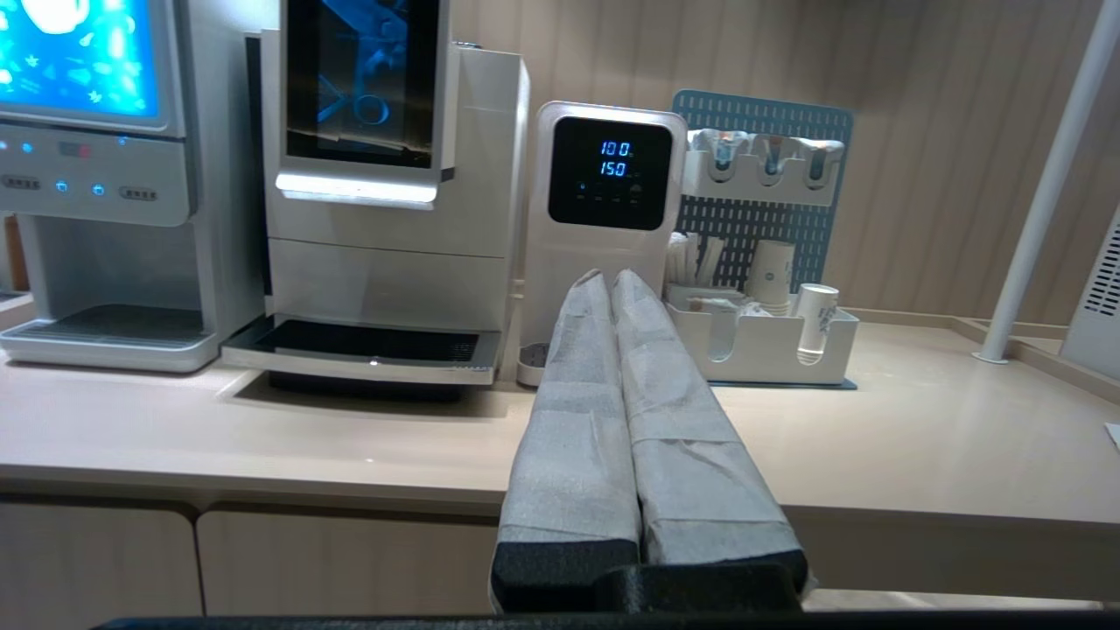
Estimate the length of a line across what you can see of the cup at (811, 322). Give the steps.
True size ~ 11.2 cm
Endpoints: (802, 360), (821, 284)
Size in the image = sqrt((821 - 802)**2 + (360 - 284)**2) = 78 px
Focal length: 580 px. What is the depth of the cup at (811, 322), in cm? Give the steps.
Distance = focal length * true size / size in the image = 580 * 11.2 / 78 = 83.3 cm
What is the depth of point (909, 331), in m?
1.192
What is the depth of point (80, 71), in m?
0.584
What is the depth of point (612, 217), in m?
0.700
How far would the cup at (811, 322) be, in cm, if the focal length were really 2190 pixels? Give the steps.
Distance = focal length * true size / size in the image = 2190 * 11.2 / 78 = 314.5 cm
